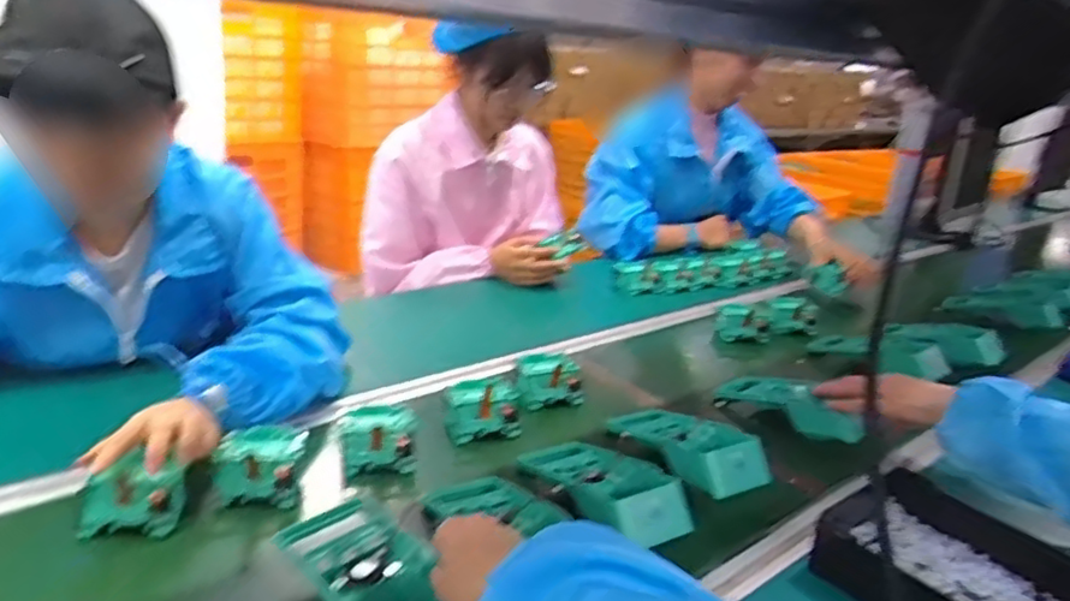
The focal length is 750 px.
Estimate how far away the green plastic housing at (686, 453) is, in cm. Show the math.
Opposite edges: (607, 423), (772, 479)
Physical size ≈ 19.0 cm
Size in pixels = √((772 - 607)² + (479 - 423)²) = 174 px
Distance from the camera = focal length · physical size / size in pixels = 750 · 19.0 / 174 = 81.9 cm
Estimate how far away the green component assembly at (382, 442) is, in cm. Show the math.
Opposite edges: (337, 424), (417, 424)
Physical size ≈ 8.4 cm
Size in pixels = 417 - 337 = 80 px
Distance from the camera = focal length · physical size / size in pixels = 750 · 8.4 / 80 = 78.8 cm
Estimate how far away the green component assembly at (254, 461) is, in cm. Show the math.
Opposite edges: (211, 458), (302, 458)
Physical size ≈ 8.7 cm
Size in pixels = 302 - 211 = 91 px
Distance from the camera = focal length · physical size / size in pixels = 750 · 8.7 / 91 = 71.7 cm
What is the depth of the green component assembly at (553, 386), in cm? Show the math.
Opposite edges: (515, 381), (582, 381)
Physical size ≈ 8.3 cm
Size in pixels = 582 - 515 = 67 px
Distance from the camera = focal length · physical size / size in pixels = 750 · 8.3 / 67 = 92.9 cm
